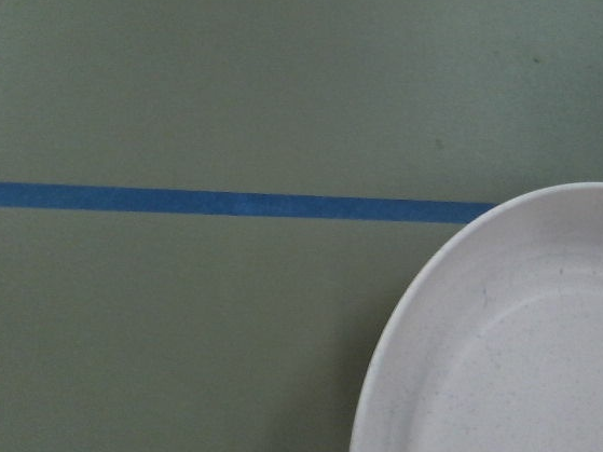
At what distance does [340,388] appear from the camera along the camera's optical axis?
193 millimetres

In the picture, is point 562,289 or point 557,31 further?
point 557,31

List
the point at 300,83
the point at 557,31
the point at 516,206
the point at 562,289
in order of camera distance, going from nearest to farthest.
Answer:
the point at 516,206 < the point at 562,289 < the point at 300,83 < the point at 557,31

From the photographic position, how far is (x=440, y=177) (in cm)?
22.3

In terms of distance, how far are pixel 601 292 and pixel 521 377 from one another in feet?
0.170

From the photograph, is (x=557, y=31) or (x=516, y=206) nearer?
(x=516, y=206)

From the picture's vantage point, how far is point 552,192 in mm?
185

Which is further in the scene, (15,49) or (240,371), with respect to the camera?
(15,49)

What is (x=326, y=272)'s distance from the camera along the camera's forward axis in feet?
0.669

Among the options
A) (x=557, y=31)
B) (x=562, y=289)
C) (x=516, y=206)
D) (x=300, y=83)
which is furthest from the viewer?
(x=557, y=31)

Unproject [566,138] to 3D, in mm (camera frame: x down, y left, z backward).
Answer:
(-42, -126, -236)

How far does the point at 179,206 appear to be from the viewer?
20.2 cm

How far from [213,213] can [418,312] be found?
89 millimetres

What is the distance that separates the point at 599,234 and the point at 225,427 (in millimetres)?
165

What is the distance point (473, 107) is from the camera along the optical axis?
0.233 m

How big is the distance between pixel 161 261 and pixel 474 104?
0.515 feet

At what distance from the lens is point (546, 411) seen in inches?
7.59

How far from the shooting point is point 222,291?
19.6cm

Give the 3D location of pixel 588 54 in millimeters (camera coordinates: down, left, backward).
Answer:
(-86, -144, -249)

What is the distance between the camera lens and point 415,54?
236 mm

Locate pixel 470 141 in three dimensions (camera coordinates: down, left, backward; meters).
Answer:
(-0.039, -0.078, -0.229)

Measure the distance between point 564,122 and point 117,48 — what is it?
207 mm
